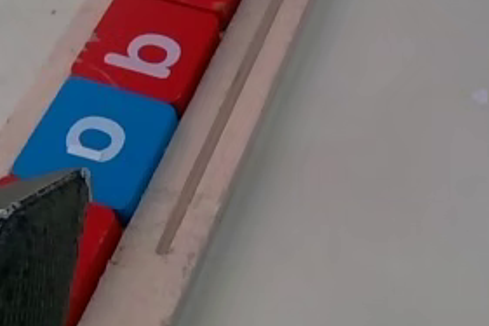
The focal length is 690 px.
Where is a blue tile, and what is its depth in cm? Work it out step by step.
Pixel: (100, 129)
Edges: (43, 119), (155, 167)
Span in the image = √((155 - 43)² + (167 - 119)²) = 122 px
Real span ≈ 3.0 cm
Depth = focal length · real span / span in the image = 690 · 3.0 / 122 = 17.0 cm
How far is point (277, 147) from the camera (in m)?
0.171
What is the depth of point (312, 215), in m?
0.162
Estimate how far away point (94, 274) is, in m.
0.148
